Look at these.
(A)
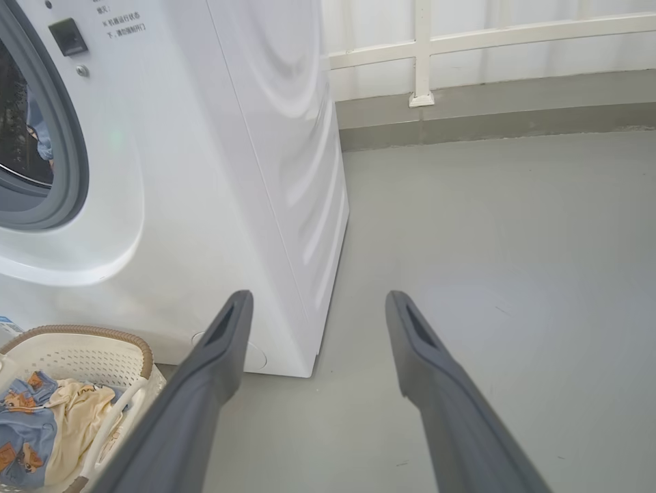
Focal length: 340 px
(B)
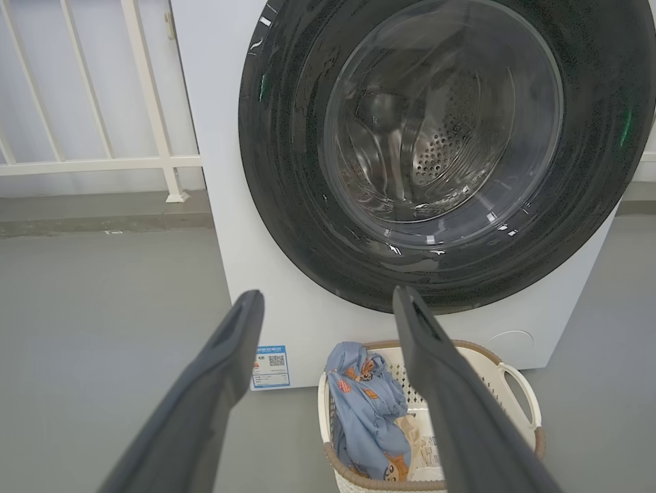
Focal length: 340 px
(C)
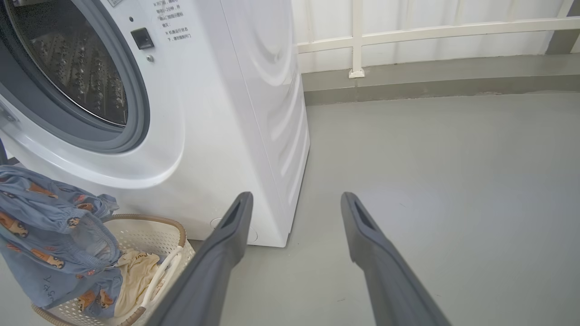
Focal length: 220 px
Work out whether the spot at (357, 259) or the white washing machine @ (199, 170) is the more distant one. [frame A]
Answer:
The spot at (357, 259).
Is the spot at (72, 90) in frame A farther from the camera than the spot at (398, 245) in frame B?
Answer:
Nope.
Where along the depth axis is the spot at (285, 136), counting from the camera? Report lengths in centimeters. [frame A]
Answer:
35.9 cm.
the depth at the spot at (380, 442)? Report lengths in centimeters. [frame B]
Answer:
42.3 cm.
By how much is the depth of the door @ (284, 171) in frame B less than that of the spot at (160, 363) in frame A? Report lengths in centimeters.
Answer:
13.3 cm.
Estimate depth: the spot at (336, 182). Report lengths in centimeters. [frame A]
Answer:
61.1 cm.
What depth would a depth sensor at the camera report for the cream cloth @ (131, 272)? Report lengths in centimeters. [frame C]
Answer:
47.2 cm.
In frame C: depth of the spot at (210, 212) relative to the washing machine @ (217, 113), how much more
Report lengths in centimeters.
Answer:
15.9 cm.
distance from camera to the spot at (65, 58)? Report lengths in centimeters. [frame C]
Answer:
42.9 cm.
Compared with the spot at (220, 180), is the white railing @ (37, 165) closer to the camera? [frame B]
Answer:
Nope.
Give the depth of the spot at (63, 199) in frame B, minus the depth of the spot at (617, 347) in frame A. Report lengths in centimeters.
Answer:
76.0 cm.
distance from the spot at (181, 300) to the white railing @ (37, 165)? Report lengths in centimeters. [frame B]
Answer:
70.6 cm.
